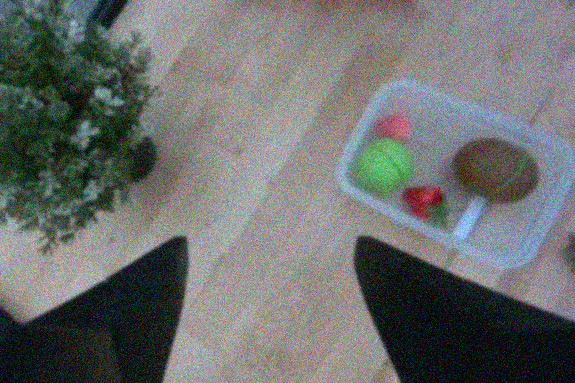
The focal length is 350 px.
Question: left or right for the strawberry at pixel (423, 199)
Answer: For the strawberry at pixel (423, 199), it's right.

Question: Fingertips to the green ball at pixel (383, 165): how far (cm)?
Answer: It's 25.1 centimetres.

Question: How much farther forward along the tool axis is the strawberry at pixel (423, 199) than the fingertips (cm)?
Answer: 20.8 centimetres in the pointing direction.

